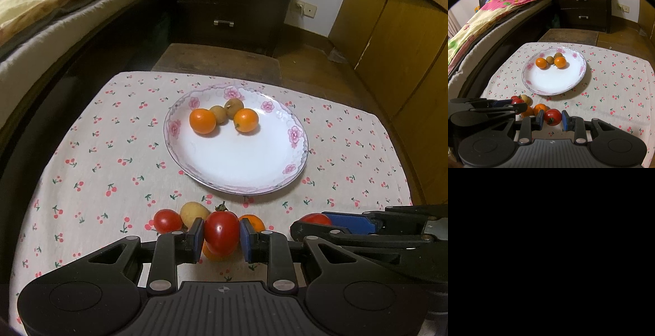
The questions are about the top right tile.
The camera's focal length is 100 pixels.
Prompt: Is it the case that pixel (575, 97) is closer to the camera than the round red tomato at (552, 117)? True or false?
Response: False

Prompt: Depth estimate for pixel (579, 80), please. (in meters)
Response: Roughly 0.214 meters

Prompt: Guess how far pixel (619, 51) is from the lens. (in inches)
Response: Roughly 24.0 inches

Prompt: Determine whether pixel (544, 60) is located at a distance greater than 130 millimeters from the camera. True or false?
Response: True

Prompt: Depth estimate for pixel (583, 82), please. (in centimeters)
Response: Roughly 25.2 centimeters

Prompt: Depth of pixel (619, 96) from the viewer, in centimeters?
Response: Roughly 20.1 centimeters

